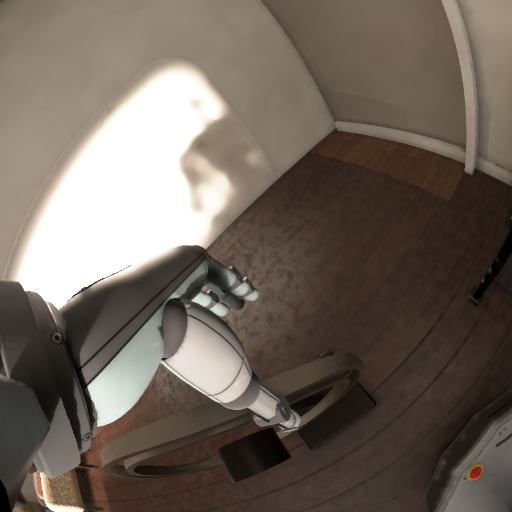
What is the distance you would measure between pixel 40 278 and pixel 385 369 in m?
2.118

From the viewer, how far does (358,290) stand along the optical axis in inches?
33.02

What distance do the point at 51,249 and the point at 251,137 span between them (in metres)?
1.597

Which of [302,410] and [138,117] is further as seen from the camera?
[138,117]

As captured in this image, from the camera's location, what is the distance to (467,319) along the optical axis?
1.649 feet

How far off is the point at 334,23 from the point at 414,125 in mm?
784

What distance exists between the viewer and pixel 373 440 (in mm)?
483

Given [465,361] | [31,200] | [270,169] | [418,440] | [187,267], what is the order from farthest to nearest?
1. [270,169]
2. [31,200]
3. [465,361]
4. [418,440]
5. [187,267]

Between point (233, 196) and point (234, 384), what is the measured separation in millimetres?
1520

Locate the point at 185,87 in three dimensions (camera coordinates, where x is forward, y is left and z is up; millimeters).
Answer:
(981, 419, 1000)

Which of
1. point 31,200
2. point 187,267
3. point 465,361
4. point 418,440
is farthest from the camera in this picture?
point 31,200

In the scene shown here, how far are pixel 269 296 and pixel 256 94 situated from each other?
128.7cm

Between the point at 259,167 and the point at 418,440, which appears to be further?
the point at 259,167

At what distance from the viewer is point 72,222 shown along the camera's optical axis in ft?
3.433

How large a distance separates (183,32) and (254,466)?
175.4 centimetres

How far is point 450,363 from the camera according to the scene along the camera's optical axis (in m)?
0.473

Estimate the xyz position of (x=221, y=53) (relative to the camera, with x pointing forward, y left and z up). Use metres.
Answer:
(0.932, 0.214, 1.257)

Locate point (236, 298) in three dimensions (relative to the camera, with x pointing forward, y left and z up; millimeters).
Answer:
(233, 21, -46)

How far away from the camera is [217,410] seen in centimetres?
13.3

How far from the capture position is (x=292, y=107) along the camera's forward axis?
133.6 cm

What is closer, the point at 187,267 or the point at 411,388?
the point at 187,267

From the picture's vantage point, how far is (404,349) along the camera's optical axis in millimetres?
609

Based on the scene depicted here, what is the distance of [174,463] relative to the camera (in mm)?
767
